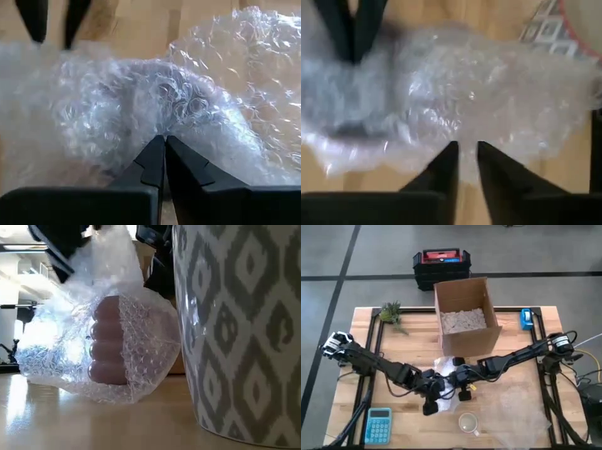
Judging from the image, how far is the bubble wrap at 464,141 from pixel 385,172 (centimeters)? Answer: Around 8.5 cm, point to point.
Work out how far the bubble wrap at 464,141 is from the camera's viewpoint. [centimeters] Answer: Close to 19.5 cm.
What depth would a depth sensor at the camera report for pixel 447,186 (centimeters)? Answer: 6.0 cm.
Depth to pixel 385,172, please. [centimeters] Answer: Somewhere near 20.3 cm.
